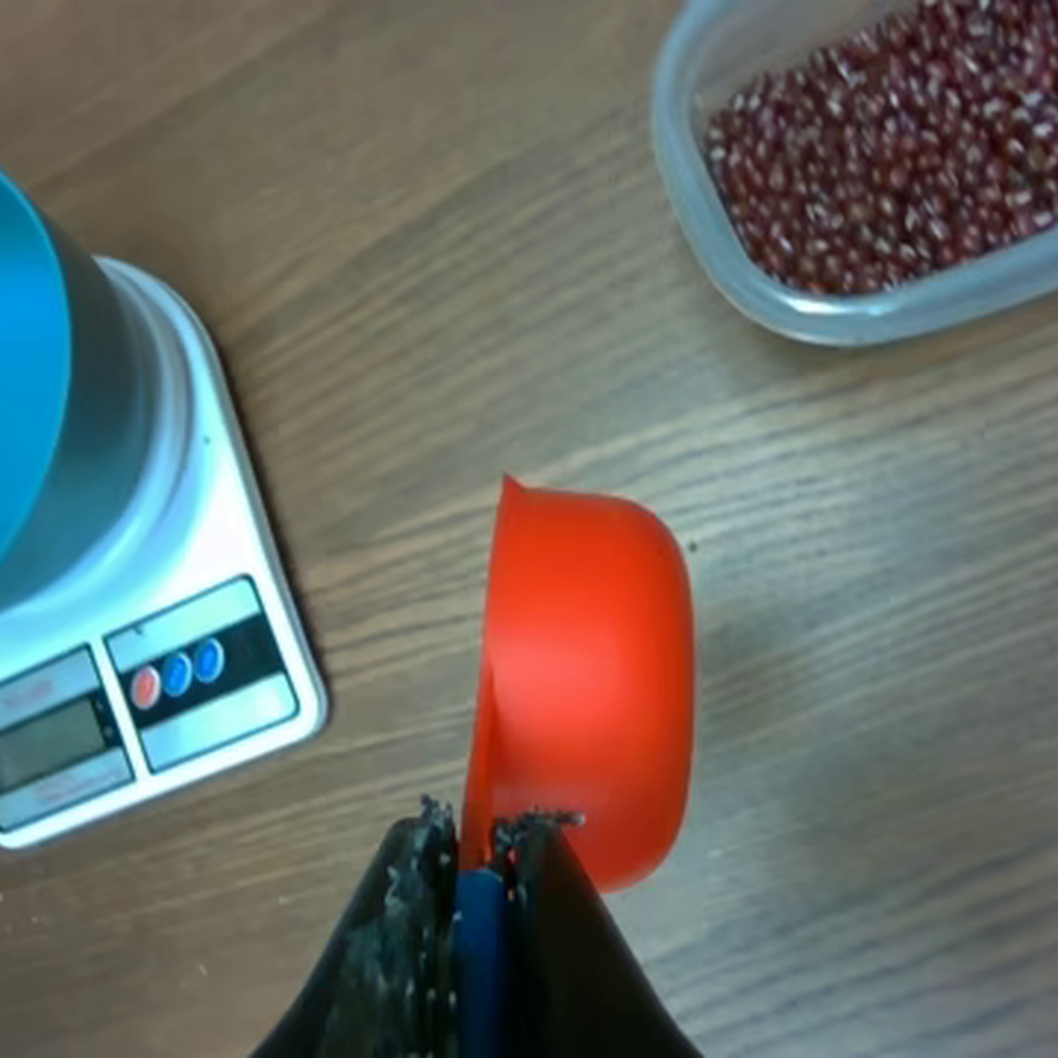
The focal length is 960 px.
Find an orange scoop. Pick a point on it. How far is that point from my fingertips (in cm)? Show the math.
Where the fingertips would meet: at (503, 875), depth ≈ 9.5 cm
Orange scoop: at (589, 656), depth ≈ 12.7 cm
Forward = object depth − fingertip depth = 12.7 − 9.5 = 3.2 cm
Right of the fingertips ≈ 1.1 cm
Down from the fingertips ≈ -1.7 cm
Total distance = √(forward² + right² + down²) = √(3.2² + 1.1² + (-1.7)²) = 3.8 cm
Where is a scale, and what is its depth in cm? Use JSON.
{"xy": [139, 680], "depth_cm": 35.7}
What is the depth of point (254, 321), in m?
0.387
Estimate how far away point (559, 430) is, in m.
0.344
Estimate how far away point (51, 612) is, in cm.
36.7
